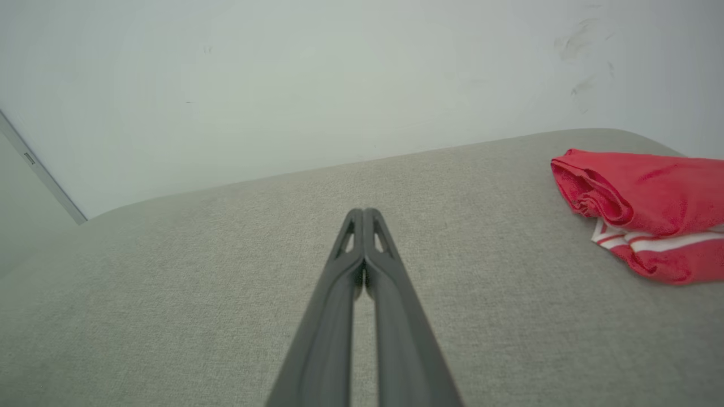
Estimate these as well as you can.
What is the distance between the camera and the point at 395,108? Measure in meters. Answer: 0.608 m or so.
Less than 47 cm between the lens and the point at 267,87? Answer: No.
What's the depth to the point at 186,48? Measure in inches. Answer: The point at 186,48 sits about 23.5 in away.
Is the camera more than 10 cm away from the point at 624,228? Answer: Yes.
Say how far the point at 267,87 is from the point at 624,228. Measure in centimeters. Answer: About 64.5 cm, straight-line.
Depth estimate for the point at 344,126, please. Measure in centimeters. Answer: About 64.3 cm.
